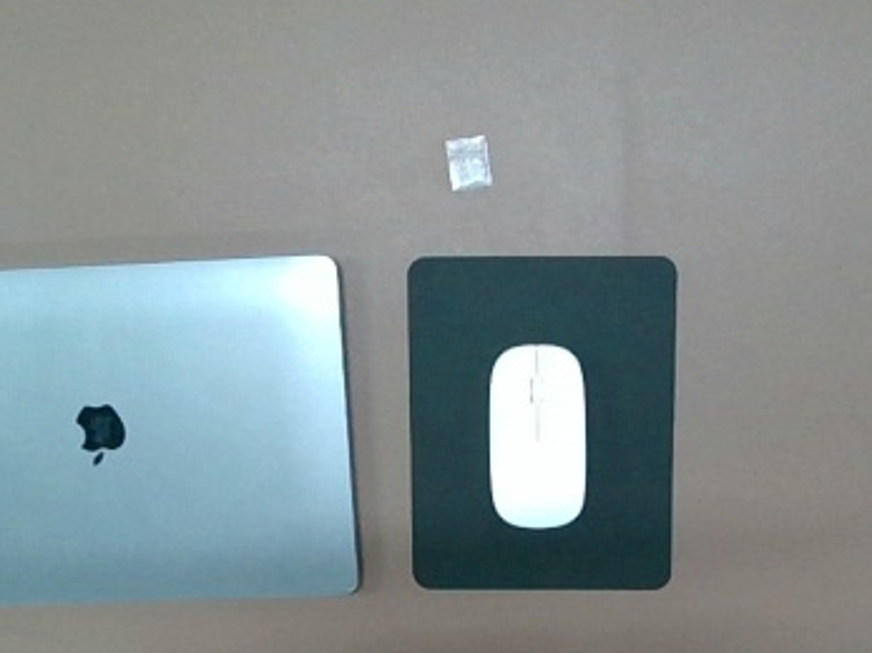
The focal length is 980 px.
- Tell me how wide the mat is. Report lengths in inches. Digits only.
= 6.4
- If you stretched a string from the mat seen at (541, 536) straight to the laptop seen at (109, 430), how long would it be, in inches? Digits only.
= 10.9
